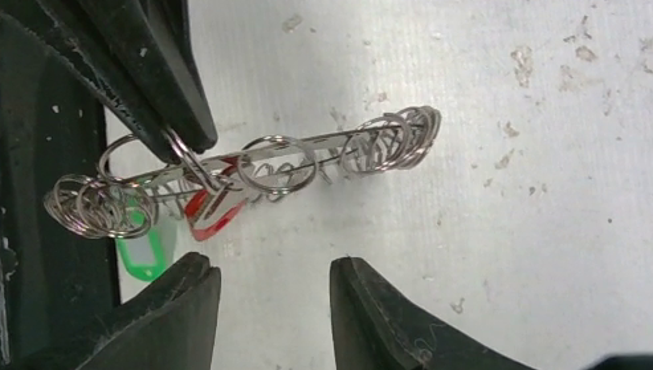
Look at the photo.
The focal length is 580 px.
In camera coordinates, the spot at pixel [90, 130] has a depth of 12.2 inches.
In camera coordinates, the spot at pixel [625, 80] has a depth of 12.1 inches.
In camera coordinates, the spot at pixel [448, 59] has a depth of 12.2 inches.
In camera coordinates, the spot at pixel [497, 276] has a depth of 11.9 inches.
